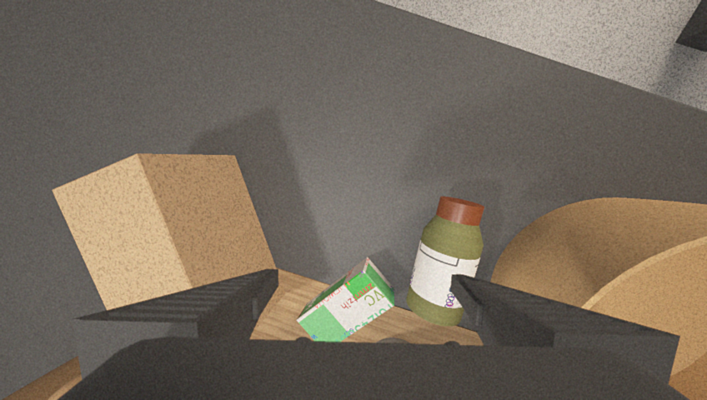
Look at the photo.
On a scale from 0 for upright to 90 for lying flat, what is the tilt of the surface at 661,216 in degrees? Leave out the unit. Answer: 1
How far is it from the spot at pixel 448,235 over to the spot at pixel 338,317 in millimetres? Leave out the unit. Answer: 111
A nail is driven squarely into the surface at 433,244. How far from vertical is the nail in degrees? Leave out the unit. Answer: 44
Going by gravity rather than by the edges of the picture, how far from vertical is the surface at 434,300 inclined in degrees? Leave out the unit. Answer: 75
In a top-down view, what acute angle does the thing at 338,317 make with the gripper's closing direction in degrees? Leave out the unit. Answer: 43
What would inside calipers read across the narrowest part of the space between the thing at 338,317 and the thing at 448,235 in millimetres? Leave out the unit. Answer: 9
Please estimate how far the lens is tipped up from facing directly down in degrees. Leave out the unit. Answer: 14
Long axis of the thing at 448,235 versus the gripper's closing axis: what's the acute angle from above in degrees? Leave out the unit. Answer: 81
